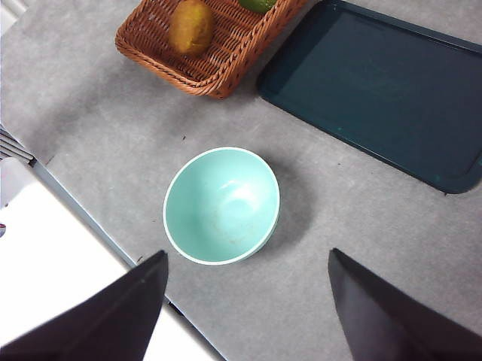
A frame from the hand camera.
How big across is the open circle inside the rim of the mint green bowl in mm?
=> 111
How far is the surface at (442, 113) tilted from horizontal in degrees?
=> 1
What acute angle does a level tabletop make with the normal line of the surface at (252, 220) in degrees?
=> 81
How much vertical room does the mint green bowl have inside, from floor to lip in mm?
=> 57
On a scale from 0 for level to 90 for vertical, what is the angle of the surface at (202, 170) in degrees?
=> 77
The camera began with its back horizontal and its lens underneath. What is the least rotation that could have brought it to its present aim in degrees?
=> 28
